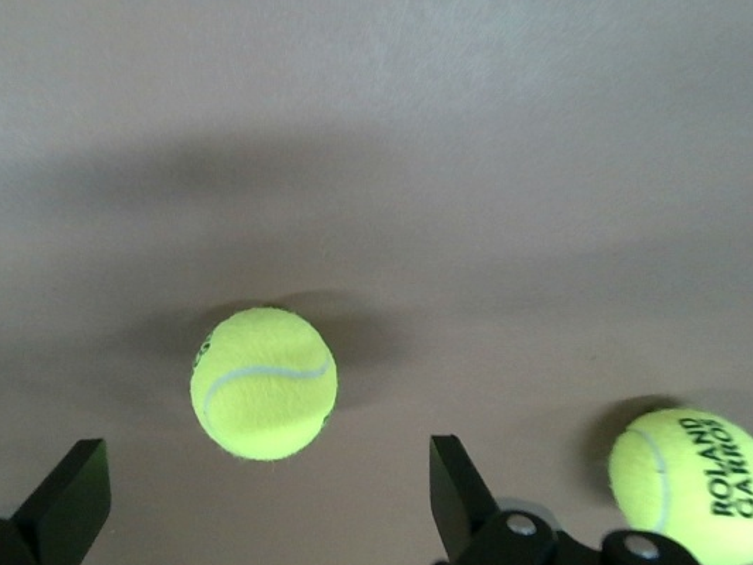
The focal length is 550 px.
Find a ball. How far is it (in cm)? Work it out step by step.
Position in the image: (263, 387)
Edge pixels: (264, 308), (264, 459)
Size in the image = 459 - 308 = 151 px
Actual size ~ 6.7 cm
Depth = focal length * actual size / size in the image = 550 * 6.7 / 151 = 24.4 cm
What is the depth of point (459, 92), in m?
0.247
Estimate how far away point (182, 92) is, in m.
0.254
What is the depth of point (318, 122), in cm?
25.4
